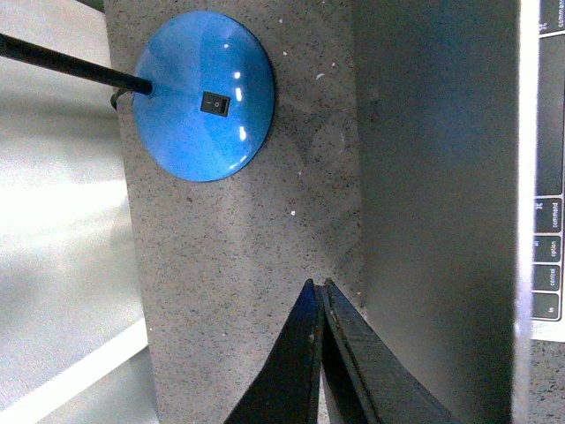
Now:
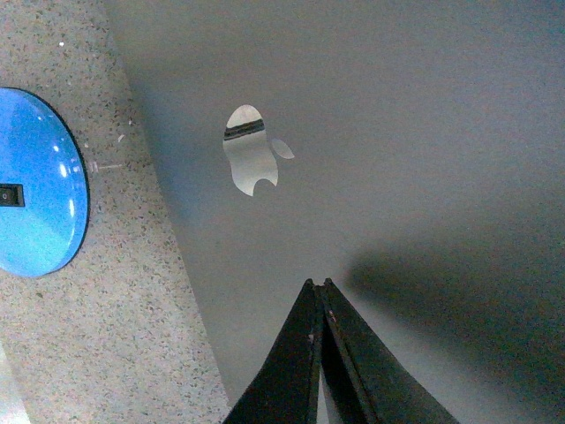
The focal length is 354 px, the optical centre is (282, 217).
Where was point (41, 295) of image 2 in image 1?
[190, 200]
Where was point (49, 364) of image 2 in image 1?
[180, 262]
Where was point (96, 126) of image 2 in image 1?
[298, 62]
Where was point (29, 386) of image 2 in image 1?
[153, 279]
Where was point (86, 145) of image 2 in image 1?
[281, 76]
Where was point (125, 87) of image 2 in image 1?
[338, 34]
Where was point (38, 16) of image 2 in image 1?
out of view
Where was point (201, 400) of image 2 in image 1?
hidden
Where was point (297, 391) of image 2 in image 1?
on the gripper
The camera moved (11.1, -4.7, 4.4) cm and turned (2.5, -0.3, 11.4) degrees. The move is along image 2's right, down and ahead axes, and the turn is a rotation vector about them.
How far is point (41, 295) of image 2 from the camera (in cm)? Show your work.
Same point in image 1: (190, 200)
Lens distortion: small
Without the rotation = (190, 200) rotated by (-2.5, 0.3, -11.4) degrees = (192, 234)
Disparity in x = 192 - 41 = 151 px
Pixels from centre = 192 - 282 = -90 px
Depth = (focal length · move right - pixels from centre · move ahead) / disparity = (354 · 11.1 - (-90) · 4.4) / 151 = (3929.4 - (-396)) / 151 = 4325.4 / 151 = 28.6 cm
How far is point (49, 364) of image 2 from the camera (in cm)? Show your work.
Same point in image 1: (180, 262)
Lens distortion: small
Without the rotation = (180, 262) rotated by (-2.5, 0.3, -11.4) degrees = (194, 297)
Disparity in x = 194 - 49 = 145 px
Pixels from centre = 194 - 282 = -88 px
Depth = (focal length · move right - pixels from centre · move ahead) / disparity = (354 · 11.1 - (-88) · 4.4) / 145 = (3929.4 - (-387.2)) / 145 = 4316.6 / 145 = 29.8 cm
